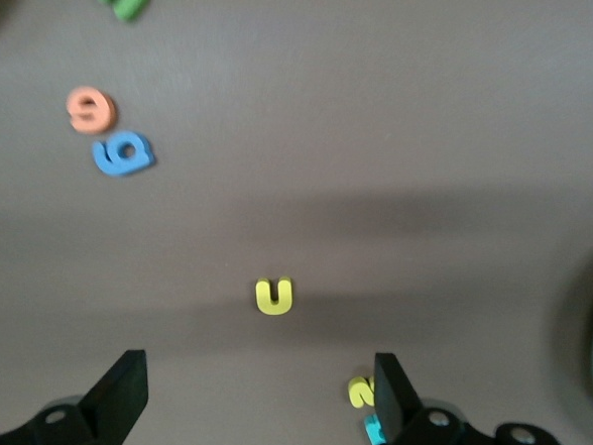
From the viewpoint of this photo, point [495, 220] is 25.9 centimeters away.
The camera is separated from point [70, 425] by 10.2 centimeters.
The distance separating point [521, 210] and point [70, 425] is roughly 26.8 centimeters.
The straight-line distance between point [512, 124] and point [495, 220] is 6.2 centimeters.
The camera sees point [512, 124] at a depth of 24.7 centimeters.
